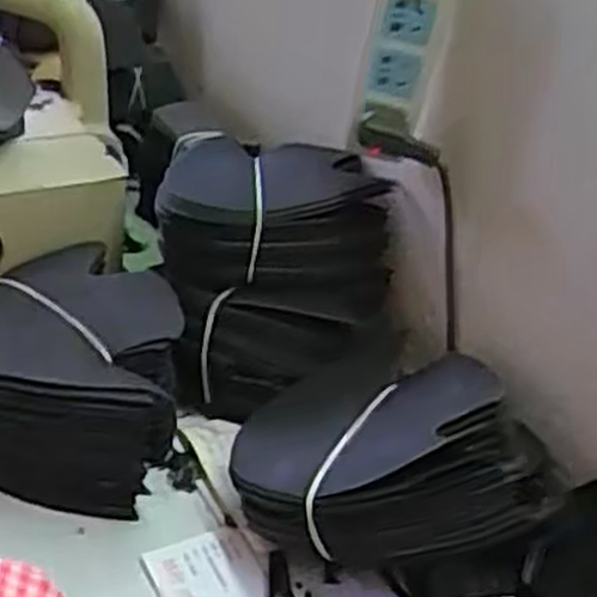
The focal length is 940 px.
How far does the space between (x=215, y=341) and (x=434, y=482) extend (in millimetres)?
246

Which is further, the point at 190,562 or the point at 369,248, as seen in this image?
the point at 369,248

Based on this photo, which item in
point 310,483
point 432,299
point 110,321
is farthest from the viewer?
point 432,299

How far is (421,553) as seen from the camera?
23.67 inches

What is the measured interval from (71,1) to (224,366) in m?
0.398

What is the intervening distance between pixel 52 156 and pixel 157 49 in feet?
1.231

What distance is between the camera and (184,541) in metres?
0.674

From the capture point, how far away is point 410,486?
587 millimetres

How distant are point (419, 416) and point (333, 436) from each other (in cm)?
6.1

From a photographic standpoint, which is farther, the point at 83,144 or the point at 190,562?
the point at 83,144

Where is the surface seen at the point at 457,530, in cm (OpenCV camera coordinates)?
(10.0, 14.6, 59.4)

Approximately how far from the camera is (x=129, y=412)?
0.635 meters

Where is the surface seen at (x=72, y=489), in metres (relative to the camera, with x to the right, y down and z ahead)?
(-0.163, 0.138, 0.669)

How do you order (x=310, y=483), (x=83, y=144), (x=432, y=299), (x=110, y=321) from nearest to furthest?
1. (x=310, y=483)
2. (x=110, y=321)
3. (x=432, y=299)
4. (x=83, y=144)

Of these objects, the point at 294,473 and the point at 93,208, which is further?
the point at 93,208

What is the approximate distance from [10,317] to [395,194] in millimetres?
324

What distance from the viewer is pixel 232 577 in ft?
2.155

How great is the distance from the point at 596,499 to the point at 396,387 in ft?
0.523

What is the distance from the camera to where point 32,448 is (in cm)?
64.9

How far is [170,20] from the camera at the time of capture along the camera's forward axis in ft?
3.770

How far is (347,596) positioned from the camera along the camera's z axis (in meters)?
0.658

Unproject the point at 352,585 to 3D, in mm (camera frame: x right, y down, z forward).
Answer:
(38, 203, 664)

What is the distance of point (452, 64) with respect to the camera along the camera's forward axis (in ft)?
2.323
